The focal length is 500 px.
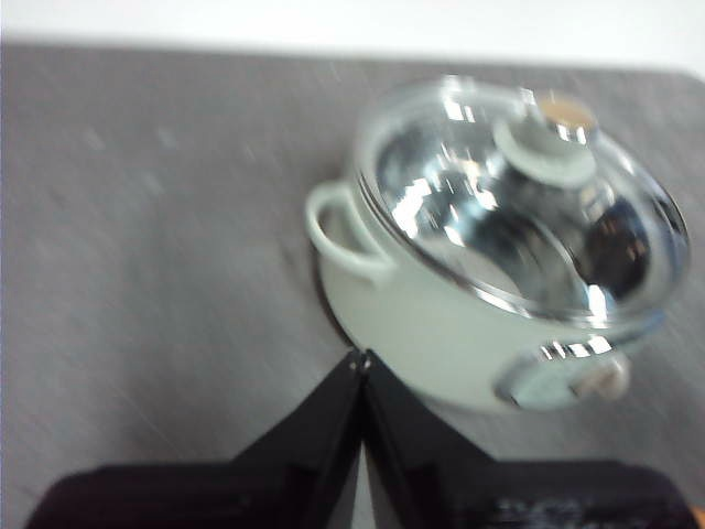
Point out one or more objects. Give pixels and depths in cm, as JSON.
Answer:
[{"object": "pot", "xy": [441, 331], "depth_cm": 30.2}]

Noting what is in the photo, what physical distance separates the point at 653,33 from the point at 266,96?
72.7 cm

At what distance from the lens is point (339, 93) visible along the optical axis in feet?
2.12

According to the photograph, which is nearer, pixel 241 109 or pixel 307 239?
pixel 307 239

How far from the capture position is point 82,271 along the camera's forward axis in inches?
15.17

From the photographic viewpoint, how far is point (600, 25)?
2.765 feet

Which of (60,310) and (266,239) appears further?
(266,239)

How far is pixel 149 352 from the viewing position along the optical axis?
35.6 centimetres

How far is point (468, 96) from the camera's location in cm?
40.7

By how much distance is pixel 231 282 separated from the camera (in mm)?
412

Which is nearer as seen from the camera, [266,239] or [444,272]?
[444,272]

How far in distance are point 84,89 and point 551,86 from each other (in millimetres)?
657

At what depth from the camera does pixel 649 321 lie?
306mm

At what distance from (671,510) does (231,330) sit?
35.7 cm

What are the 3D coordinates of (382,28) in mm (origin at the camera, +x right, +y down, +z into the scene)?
(31, -338, 716)

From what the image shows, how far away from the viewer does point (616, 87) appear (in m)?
0.85

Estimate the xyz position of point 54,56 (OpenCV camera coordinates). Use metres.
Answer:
(-0.341, -0.232, 0.558)

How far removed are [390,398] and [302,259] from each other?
1.153 ft
